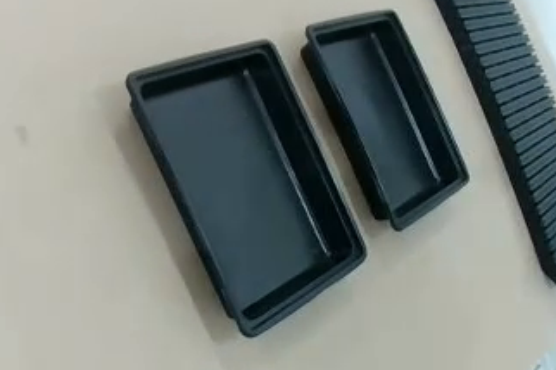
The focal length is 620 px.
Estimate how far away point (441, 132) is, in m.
0.585
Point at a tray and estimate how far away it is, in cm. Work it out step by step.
Position in the image: (220, 116)
Edges: (194, 58), (306, 301)
Size in pixels = √((306 - 194)² + (301 - 58)²) = 268 px
True size ≈ 18.8 cm
Distance = focal length × true size / size in pixels = 620 × 18.8 / 268 = 43.5 cm
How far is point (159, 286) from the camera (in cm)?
40.2
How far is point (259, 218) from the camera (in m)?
0.460
